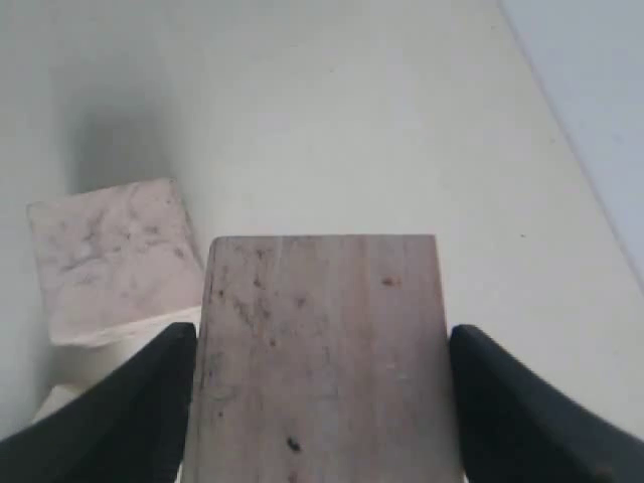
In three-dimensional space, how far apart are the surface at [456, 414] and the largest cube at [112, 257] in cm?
21.3 centimetres
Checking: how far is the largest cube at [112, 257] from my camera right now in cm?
26.7 centimetres
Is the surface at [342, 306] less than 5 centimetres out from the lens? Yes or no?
No
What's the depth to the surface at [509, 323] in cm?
36.6 centimetres
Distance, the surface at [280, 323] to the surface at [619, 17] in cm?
31.6 centimetres
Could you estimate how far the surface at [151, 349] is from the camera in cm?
10.0 centimetres
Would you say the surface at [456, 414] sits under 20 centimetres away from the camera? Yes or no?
Yes
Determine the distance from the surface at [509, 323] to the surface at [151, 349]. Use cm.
32.1 centimetres
